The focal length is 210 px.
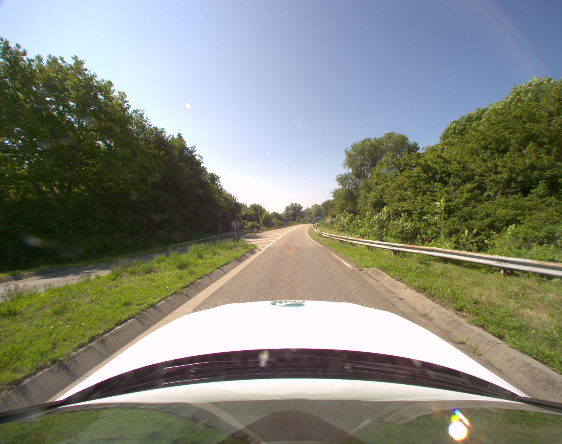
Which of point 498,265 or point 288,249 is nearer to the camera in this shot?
point 498,265

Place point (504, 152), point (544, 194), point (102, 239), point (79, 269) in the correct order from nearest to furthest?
point (79, 269) < point (544, 194) < point (504, 152) < point (102, 239)

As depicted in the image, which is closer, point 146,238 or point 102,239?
point 102,239

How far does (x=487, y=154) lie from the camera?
11.5 metres

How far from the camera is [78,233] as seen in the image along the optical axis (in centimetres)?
1435

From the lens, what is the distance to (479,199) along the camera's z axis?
11.4 m

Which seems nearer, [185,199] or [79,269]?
[79,269]

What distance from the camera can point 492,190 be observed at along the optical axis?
36.3 ft

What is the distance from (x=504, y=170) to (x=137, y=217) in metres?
27.1

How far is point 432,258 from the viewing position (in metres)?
8.25

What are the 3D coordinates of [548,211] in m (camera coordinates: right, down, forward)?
(10.86, -0.38, 8.66)

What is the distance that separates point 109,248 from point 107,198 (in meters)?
4.97

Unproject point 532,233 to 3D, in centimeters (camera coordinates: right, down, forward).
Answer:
(920, 46, 782)

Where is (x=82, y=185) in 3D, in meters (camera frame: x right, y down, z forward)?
(-14.85, -2.52, 15.39)

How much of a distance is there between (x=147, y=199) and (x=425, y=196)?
2369cm

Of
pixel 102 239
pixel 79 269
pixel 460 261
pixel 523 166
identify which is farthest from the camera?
pixel 102 239

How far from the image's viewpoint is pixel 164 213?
22.8m

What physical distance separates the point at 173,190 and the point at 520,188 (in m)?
29.0

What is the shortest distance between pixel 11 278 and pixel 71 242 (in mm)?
7636

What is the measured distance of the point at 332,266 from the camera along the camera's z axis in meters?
7.18

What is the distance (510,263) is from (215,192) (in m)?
28.3

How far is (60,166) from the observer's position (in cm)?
1317

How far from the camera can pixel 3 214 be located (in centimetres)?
1034
